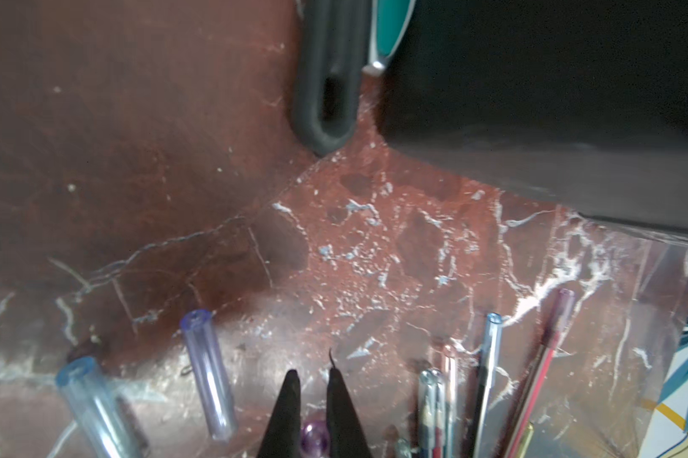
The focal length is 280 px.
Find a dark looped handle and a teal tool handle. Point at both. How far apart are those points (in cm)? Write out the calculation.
Dark looped handle: at (325, 77), depth ≈ 9.5 cm
Teal tool handle: at (392, 11), depth ≈ 10.2 cm
Difference in the image plane ≈ 3.6 cm
Depth difference = 10.2 − 9.5 = 0.7 cm
Straight-line distance = √(difference in the image plane² + depth difference²) = √(3.6² + 0.7²) = 3.7 cm
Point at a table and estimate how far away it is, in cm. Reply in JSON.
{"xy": [83, 164], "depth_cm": 8.0}
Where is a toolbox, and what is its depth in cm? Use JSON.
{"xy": [544, 98], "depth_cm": 6.5}
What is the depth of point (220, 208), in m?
0.10
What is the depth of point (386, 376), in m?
0.15
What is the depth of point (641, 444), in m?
0.49
